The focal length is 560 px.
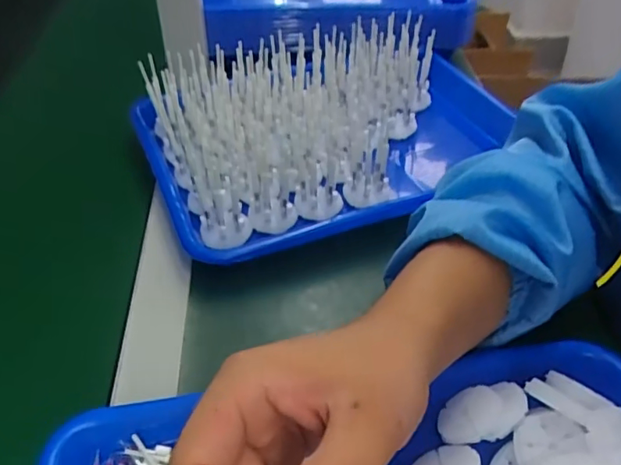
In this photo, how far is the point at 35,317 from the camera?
701mm

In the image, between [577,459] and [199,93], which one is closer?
[577,459]

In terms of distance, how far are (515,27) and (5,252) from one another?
195.1 centimetres

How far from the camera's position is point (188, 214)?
17.60 inches

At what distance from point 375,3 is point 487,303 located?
59.7cm

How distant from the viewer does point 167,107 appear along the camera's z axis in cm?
49.8

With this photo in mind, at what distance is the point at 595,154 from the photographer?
0.34m

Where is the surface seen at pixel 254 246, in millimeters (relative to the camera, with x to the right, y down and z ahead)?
(-40, 11, 396)

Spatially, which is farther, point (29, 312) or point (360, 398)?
point (29, 312)

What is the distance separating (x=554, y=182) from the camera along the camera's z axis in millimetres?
329

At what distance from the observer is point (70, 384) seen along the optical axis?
74.3 cm

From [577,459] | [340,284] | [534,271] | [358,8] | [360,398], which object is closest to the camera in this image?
[360,398]

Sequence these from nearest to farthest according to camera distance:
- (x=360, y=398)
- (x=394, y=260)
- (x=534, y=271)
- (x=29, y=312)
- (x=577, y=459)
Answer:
(x=360, y=398), (x=577, y=459), (x=534, y=271), (x=394, y=260), (x=29, y=312)

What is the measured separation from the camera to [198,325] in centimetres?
37.4

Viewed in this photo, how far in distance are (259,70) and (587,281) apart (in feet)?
1.17

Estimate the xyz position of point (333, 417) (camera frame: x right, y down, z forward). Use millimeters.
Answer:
(8, 70, 205)

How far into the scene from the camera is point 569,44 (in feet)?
6.86

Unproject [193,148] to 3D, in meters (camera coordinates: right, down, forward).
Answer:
(-0.105, -0.073, 0.507)

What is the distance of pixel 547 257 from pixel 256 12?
0.43m

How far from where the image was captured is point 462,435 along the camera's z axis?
0.29 metres

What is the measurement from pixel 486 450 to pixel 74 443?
0.717 feet

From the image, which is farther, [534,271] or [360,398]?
[534,271]

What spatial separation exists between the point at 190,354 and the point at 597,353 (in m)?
0.25
